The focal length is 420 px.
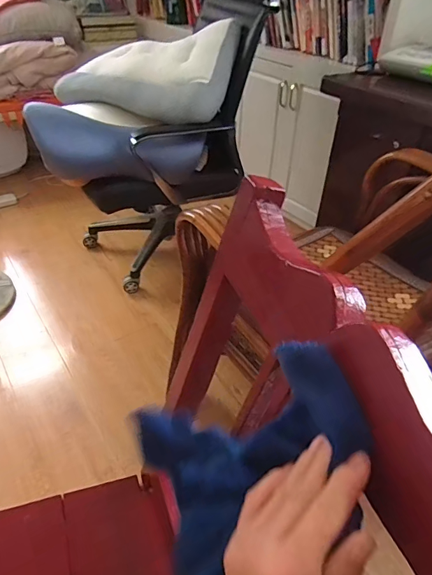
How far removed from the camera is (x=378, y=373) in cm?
24.0

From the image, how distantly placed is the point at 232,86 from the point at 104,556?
1.284 m

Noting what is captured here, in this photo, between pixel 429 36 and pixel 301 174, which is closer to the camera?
pixel 429 36

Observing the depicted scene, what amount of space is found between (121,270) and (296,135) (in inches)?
38.62

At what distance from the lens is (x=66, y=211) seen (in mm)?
2098

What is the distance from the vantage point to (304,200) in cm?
195.5

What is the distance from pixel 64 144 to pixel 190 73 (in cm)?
47.9

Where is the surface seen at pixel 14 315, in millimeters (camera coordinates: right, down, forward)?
(-743, 102, 1550)

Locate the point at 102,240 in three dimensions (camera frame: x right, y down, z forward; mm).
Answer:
(-517, -214, 1915)

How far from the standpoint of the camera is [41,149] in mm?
1286

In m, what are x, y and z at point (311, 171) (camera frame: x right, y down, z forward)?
(0.432, -0.524, 1.889)

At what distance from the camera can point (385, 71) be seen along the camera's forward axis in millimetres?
1362

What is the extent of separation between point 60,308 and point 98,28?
175.9cm

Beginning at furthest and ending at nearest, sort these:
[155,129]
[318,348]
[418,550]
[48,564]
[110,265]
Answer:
[110,265] > [155,129] > [48,564] > [318,348] > [418,550]

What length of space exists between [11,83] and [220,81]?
1283mm

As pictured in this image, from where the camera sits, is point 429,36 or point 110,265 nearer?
point 429,36

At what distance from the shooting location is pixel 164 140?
1391 millimetres

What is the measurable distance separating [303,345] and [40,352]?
1.312m

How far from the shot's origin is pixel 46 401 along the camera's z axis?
1.220m

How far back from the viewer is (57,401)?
1.220m

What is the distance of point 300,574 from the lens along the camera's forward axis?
0.653 ft

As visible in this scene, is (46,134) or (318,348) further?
(46,134)

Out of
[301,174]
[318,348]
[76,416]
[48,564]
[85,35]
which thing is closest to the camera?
[318,348]
